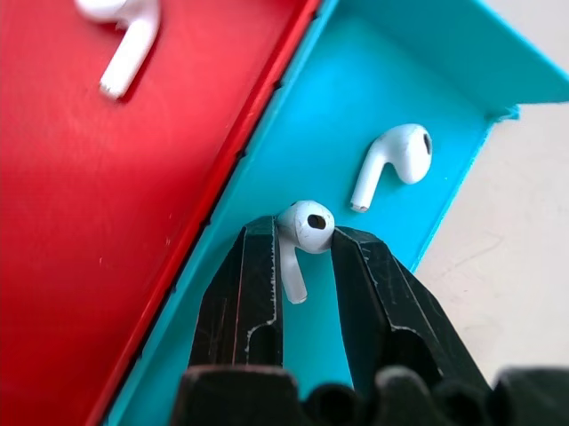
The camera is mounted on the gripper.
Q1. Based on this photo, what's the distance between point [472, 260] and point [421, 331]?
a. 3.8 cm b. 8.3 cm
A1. b

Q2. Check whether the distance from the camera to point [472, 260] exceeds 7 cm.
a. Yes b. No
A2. a

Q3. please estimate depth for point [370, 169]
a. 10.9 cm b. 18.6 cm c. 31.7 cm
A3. a

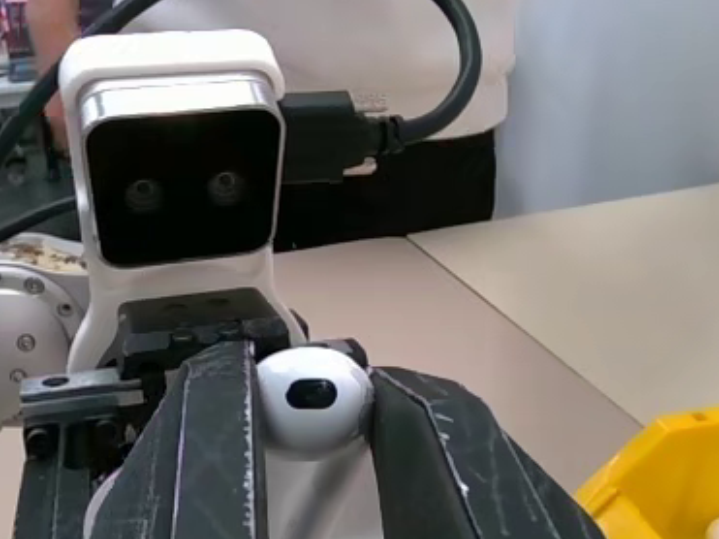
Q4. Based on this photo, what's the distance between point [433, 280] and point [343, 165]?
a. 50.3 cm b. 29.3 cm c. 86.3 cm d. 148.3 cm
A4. a

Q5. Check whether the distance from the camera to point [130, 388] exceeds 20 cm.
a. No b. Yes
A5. a

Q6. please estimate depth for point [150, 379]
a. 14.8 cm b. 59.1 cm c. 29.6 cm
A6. a

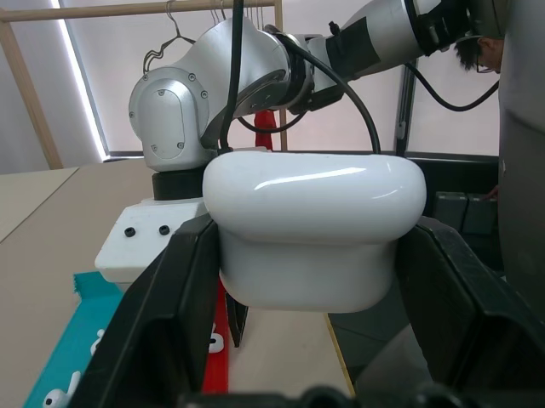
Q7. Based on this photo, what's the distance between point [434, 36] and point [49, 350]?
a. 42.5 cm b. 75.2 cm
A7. a

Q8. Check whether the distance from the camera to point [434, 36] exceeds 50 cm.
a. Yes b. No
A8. b

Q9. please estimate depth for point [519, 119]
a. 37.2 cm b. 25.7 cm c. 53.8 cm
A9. b

